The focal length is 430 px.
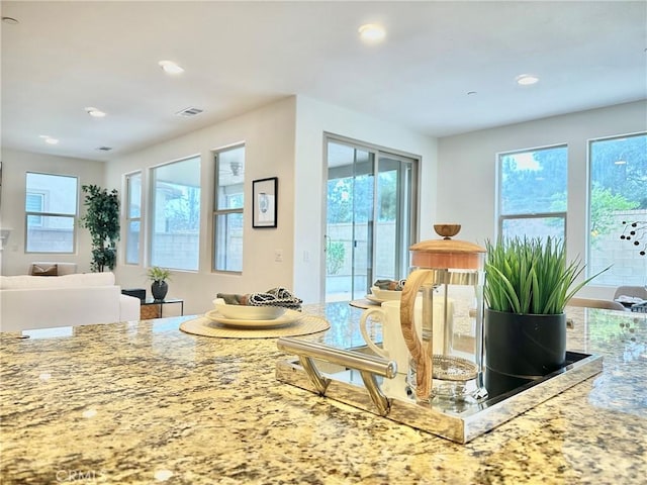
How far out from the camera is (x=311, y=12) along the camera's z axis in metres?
2.73

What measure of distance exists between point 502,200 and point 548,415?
5.10 meters

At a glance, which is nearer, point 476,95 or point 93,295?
point 93,295

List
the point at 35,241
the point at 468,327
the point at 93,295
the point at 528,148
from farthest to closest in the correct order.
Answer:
1. the point at 35,241
2. the point at 528,148
3. the point at 93,295
4. the point at 468,327

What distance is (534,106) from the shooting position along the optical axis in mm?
4426

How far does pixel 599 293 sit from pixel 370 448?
4.90 m

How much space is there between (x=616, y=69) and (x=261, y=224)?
11.3 ft

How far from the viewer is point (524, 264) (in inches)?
31.9

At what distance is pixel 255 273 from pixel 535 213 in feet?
10.6

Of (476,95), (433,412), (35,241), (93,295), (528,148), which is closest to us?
(433,412)

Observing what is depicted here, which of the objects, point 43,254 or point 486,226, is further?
point 43,254

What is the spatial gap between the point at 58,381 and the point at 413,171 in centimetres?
534

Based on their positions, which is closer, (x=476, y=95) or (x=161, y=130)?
(x=476, y=95)

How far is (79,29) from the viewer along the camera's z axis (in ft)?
10.00

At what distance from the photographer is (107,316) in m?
3.57

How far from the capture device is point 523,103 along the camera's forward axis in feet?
14.3

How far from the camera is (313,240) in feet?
14.5

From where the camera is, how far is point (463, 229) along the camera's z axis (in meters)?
5.56

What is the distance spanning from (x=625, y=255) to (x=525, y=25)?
2.76m

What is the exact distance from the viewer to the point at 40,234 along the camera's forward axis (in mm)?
7496

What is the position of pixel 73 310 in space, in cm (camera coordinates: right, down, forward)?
(-194, 53, 337)

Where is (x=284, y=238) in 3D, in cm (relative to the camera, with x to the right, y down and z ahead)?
(-39, -4, 435)

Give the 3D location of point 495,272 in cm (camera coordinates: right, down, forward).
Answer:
(32, 6, 82)
